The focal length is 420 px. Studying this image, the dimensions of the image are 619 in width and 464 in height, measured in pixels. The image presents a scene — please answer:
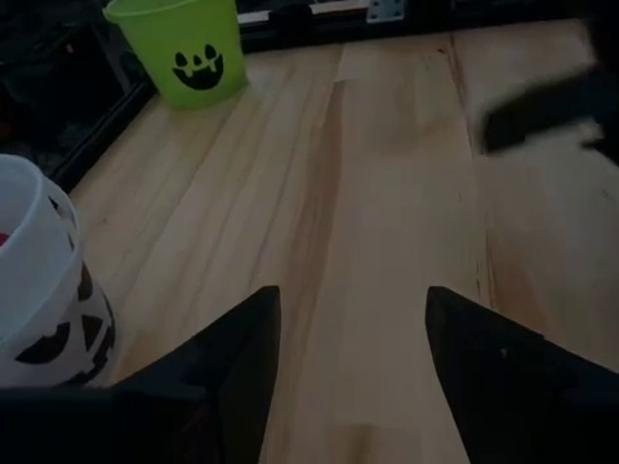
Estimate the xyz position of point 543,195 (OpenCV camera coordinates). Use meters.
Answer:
(0.172, -0.027, 0.301)

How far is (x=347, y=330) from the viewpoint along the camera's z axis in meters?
0.252

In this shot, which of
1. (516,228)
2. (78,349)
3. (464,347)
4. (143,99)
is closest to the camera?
(464,347)

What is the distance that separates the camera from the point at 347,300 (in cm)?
26.7

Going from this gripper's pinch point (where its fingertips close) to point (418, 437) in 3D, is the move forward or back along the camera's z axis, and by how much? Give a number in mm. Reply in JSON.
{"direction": "forward", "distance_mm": 92}

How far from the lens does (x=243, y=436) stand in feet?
0.238

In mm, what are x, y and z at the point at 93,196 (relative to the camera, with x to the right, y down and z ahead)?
(-209, -34, 409)

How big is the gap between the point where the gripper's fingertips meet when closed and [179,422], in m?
0.068

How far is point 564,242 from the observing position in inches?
10.53

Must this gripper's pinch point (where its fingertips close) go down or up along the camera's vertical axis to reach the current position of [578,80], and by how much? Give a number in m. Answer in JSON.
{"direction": "up", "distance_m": 0.077}

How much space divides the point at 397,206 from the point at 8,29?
293.0cm

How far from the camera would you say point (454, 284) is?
0.855 ft

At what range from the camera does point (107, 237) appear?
35.8 centimetres

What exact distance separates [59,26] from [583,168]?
262.1 centimetres

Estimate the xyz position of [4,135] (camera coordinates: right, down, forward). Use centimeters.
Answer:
(-167.7, -52.8, 232.9)

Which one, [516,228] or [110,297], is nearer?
[516,228]

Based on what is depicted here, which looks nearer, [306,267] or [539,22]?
[306,267]

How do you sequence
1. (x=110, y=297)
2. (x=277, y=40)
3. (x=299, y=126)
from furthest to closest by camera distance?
(x=277, y=40) > (x=299, y=126) > (x=110, y=297)

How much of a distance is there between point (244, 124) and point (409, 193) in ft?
0.706

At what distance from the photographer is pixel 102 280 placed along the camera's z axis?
1.058 feet

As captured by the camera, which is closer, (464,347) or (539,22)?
(464,347)

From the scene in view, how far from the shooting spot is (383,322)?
251 mm

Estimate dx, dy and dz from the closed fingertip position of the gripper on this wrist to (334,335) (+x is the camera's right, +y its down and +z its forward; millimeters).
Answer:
(2, 42, 142)

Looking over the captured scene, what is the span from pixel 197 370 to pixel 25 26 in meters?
3.031

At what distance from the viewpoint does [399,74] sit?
477 mm

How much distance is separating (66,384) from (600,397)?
0.254m

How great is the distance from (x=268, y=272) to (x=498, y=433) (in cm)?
23.3
